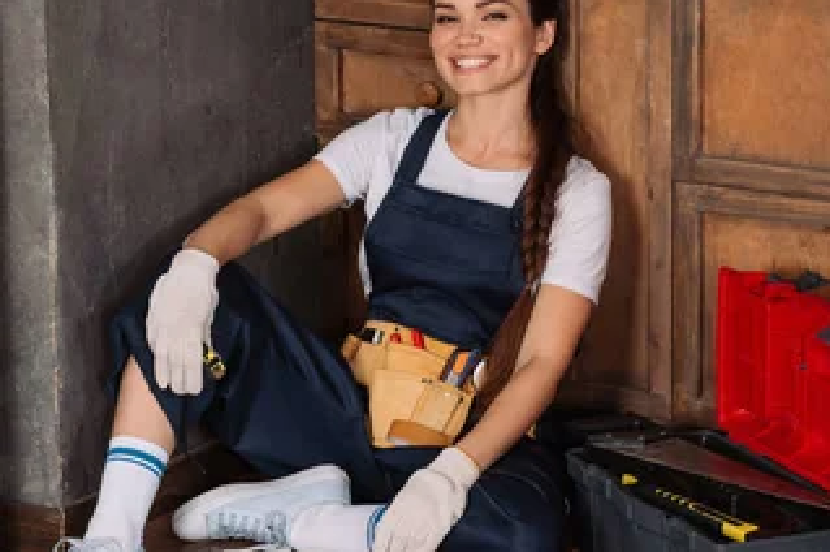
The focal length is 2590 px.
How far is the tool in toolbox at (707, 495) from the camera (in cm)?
365.2
